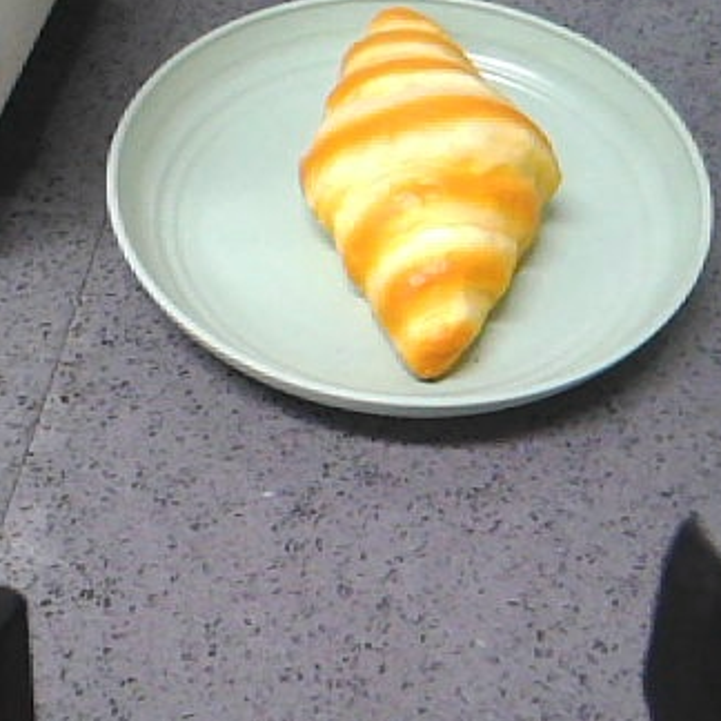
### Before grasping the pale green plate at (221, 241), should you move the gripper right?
no

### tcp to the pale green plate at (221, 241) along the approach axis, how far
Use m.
0.257

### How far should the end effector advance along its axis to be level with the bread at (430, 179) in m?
0.226

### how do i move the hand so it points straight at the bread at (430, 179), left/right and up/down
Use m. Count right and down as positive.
[0.034, -0.006]

